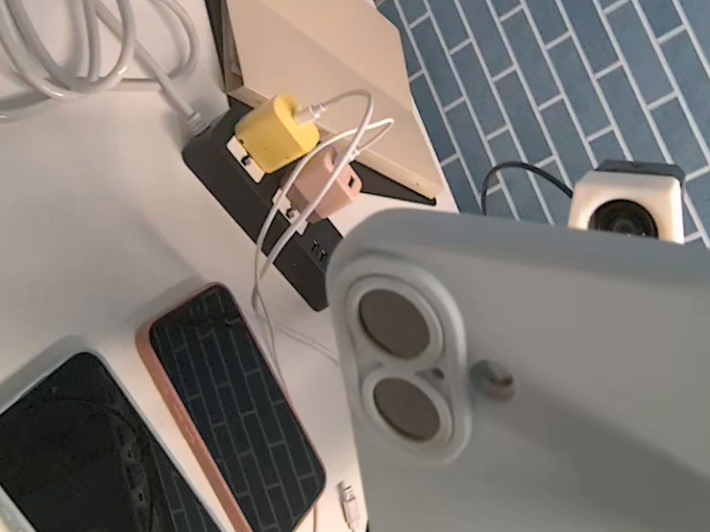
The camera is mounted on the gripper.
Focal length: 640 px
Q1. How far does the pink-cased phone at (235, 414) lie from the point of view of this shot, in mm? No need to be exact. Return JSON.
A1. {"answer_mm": 388}

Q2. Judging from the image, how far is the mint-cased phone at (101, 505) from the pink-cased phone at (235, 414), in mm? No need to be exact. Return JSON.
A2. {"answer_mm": 91}

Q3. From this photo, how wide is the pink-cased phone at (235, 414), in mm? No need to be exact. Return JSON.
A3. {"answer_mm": 62}

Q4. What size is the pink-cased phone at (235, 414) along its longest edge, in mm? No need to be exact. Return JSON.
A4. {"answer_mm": 144}

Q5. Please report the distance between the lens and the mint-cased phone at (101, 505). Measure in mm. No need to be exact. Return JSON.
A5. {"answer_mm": 307}

